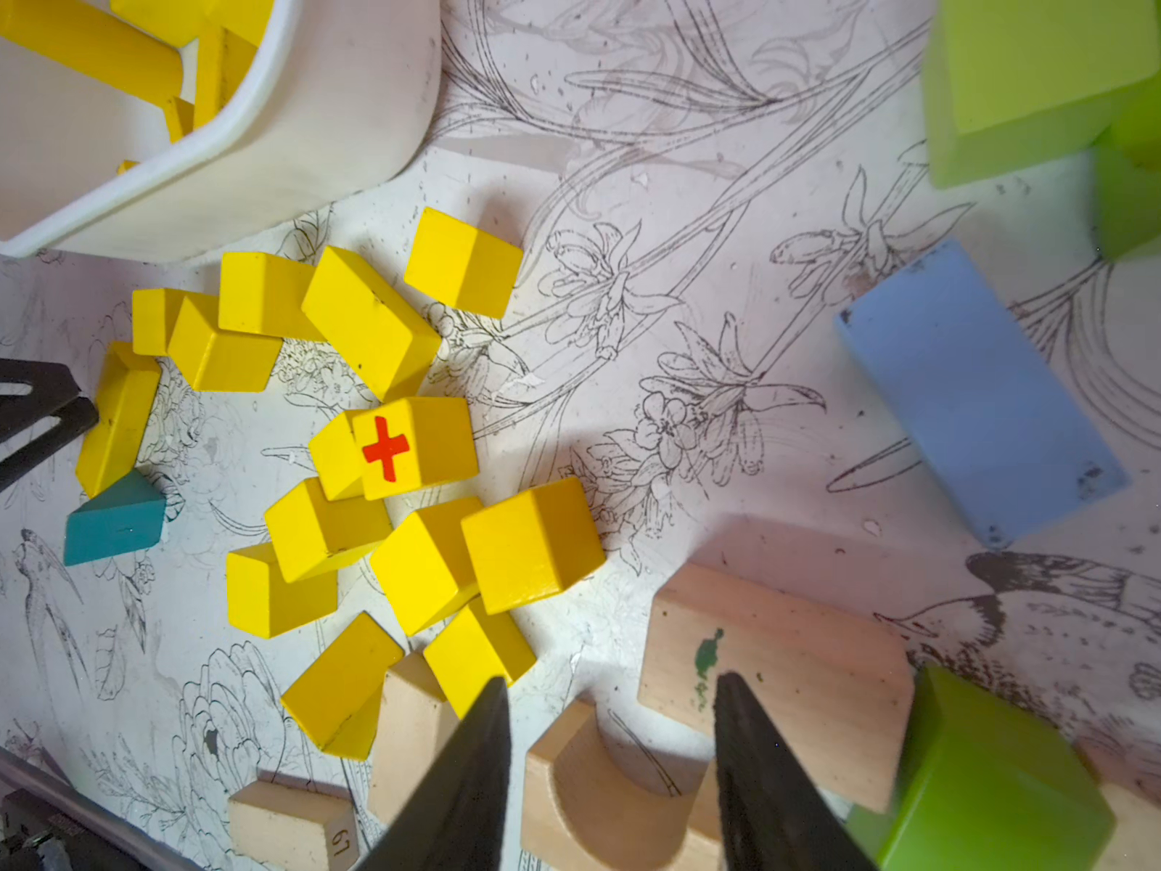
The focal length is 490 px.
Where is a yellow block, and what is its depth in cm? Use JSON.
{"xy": [359, 313], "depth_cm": 19.1}
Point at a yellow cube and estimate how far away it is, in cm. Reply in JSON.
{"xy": [533, 539], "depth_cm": 14.2}
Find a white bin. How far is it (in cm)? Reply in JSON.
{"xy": [321, 125], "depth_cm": 15.7}
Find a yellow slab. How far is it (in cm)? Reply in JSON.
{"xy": [422, 567], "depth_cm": 16.1}
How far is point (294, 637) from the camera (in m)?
0.241
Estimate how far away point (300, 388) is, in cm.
23.2
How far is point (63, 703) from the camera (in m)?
0.360
